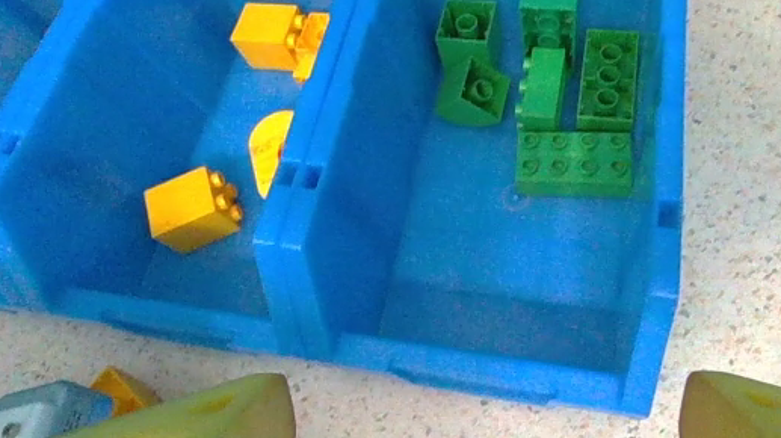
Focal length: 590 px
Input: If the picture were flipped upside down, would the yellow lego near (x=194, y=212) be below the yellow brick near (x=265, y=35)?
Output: No
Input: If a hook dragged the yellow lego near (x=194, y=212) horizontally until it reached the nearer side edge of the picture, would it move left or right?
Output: Left
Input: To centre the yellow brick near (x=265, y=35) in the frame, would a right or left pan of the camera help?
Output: Left
